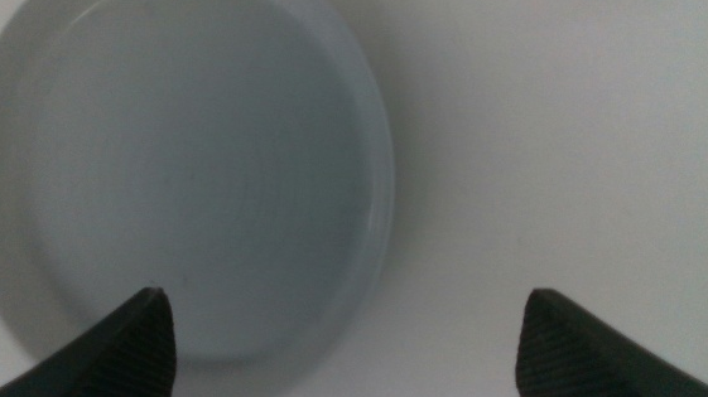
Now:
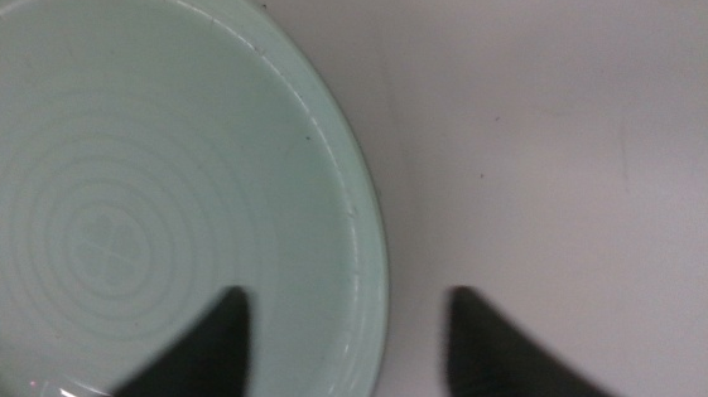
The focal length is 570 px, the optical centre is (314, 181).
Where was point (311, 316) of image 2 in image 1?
[24, 165]
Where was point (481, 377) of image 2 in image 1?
on the gripper
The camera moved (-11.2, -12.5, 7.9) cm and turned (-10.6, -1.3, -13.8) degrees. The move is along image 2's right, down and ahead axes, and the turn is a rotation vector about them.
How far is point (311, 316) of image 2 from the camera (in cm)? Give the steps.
Same point in image 1: (24, 165)
Lens distortion: small
With the camera's turn undone = (24, 165) rotated by (10.6, 1.3, 13.8) degrees = (56, -10)
Disparity in y = -10 - 316 = -326 px
Pixels from centre = -10 - 181 = -191 px
Depth = (focal length × move down - pixels from centre × move ahead) / disparity = (570 × (-12.5) - (-191) × 7.9) / (-326) = (-7125 - (-1508.9)) / (-326) = -5616.1 / (-326) = 17.2 cm
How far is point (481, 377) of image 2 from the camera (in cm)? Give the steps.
Same point in image 1: it moves with the camera, so can't triangulate
Estimated depth ≈ 9.5 cm
